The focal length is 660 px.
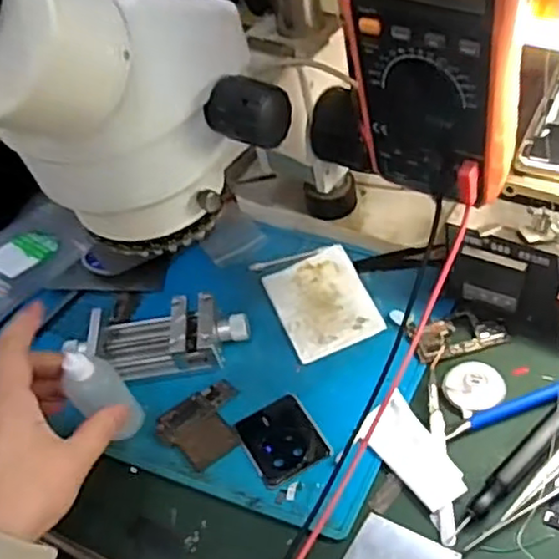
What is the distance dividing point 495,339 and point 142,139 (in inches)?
11.32

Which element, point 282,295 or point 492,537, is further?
point 282,295

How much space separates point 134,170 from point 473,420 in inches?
10.44

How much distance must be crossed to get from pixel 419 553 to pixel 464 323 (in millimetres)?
190

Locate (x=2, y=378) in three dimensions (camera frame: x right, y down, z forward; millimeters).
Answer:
(-160, 62, 418)

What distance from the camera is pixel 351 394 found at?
1.581 feet

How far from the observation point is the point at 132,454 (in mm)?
481

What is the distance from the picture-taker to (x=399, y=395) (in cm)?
46.6

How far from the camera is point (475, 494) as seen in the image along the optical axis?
0.400 meters

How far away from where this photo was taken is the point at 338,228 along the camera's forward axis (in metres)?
0.592

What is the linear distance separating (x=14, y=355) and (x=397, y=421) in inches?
9.73

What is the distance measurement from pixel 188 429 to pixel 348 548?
5.95 inches

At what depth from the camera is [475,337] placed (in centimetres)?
49.2

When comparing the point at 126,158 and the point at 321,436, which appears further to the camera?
the point at 321,436

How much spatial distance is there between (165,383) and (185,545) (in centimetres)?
13.1

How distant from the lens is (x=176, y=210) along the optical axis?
1.301 feet

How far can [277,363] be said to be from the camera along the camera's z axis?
51.8 cm

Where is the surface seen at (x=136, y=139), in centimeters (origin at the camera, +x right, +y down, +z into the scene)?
(-6.5, -6.3, 34.9)

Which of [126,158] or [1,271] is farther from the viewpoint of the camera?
[1,271]

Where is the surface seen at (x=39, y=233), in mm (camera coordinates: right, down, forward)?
(-204, -33, 639)

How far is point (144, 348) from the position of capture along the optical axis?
53.7 centimetres

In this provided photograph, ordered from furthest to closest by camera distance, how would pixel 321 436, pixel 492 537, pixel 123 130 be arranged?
pixel 321 436 → pixel 492 537 → pixel 123 130

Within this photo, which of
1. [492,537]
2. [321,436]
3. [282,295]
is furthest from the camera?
[282,295]
